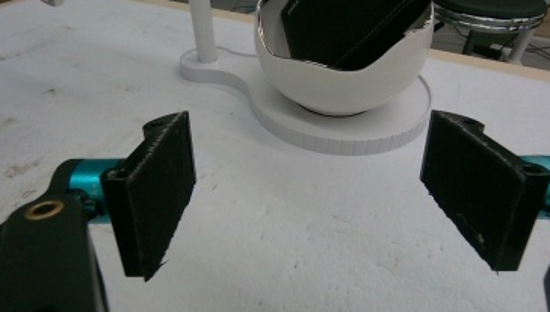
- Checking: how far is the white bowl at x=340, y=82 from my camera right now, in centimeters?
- Roughly 21.6 cm.
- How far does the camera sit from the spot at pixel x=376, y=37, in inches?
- About 7.9 in from the camera.
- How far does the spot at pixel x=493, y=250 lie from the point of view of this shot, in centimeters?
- Somewhere near 8.1 cm.
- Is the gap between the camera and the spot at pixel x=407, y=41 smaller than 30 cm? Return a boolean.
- true
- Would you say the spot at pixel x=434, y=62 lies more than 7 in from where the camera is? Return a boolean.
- true
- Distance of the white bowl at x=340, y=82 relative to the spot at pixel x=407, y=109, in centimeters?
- About 9.3 cm, straight-line.
